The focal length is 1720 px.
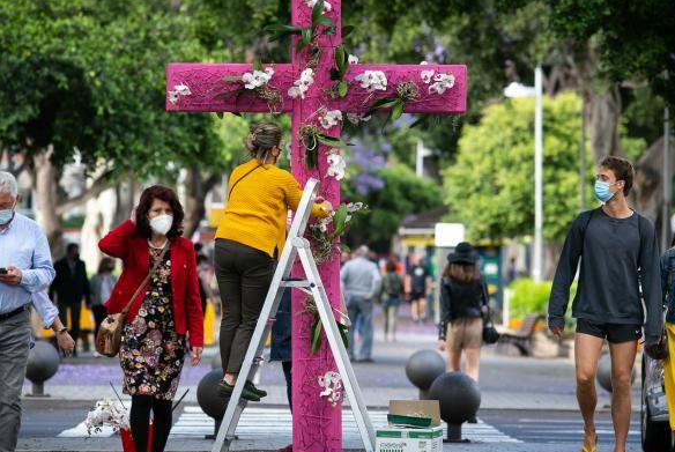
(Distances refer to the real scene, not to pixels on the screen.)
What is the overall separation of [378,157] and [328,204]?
63.2 metres

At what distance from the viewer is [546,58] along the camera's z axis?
35275 millimetres

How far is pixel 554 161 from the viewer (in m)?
63.2

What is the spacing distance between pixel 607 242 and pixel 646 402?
2526 mm

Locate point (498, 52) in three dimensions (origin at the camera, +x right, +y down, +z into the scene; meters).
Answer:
(3.04, -3.27, 32.37)

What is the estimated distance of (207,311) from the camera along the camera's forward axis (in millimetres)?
32940

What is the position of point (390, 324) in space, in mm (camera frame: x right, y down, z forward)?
(1381, 2579, 45054)

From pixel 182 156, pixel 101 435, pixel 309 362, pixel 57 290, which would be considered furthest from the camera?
pixel 182 156

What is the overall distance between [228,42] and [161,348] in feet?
96.1

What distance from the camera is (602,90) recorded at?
31329 millimetres

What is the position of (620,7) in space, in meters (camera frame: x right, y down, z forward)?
(3.31, -2.56, 20.10)

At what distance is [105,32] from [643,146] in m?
26.5

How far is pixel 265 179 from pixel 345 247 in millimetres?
869

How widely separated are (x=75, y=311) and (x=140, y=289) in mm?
19516

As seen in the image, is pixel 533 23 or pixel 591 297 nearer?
pixel 591 297

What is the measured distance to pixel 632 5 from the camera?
19964mm

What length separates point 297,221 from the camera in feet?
32.9

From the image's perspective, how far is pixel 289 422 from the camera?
1643cm

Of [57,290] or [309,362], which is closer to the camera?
[309,362]

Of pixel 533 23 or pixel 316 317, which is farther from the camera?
pixel 533 23

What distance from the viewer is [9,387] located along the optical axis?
941cm

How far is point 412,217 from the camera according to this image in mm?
71948

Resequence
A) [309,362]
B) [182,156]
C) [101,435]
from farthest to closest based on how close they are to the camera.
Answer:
[182,156], [101,435], [309,362]
